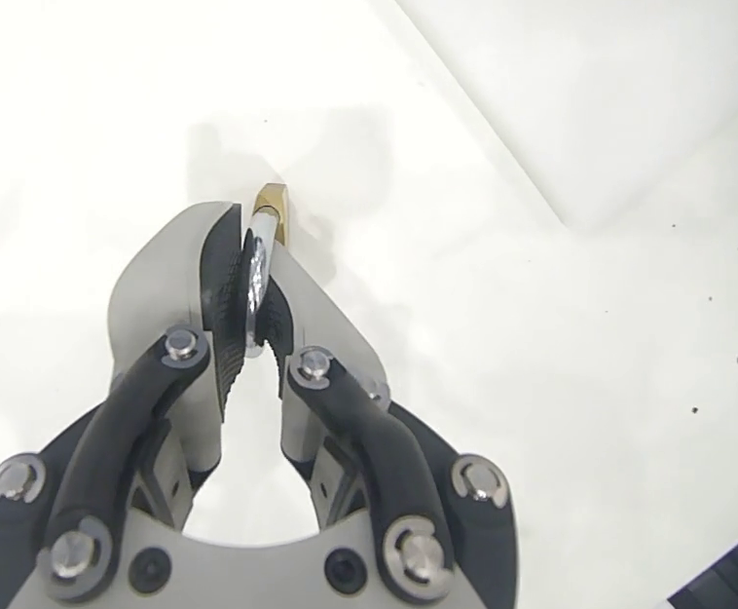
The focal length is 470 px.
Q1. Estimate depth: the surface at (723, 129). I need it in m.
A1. 0.183

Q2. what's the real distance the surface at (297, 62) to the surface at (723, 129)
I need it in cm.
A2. 15.4

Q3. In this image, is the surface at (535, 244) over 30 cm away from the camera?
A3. No.

